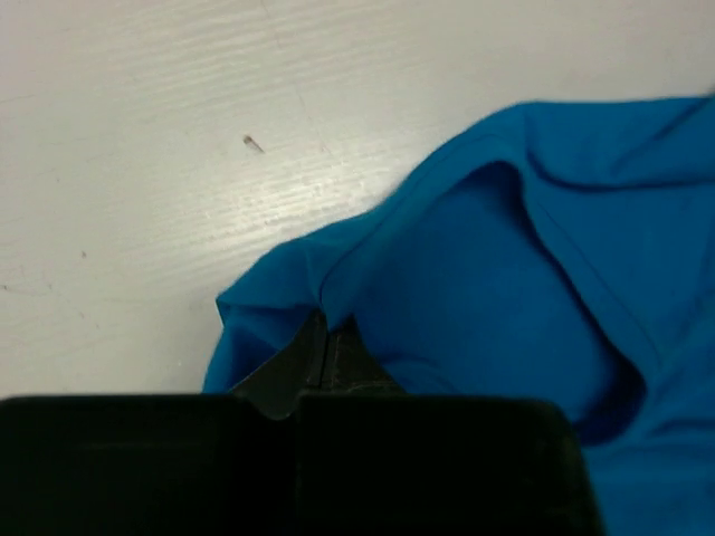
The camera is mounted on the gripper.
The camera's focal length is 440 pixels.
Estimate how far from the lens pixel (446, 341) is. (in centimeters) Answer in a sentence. The depth at pixel (446, 341) is 20.1 cm.
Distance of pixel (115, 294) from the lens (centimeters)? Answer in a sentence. Pixel (115, 294) sits 19.1 cm from the camera.
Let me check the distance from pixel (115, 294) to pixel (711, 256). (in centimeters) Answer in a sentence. Taking depth into account, pixel (115, 294) and pixel (711, 256) are 27.3 cm apart.
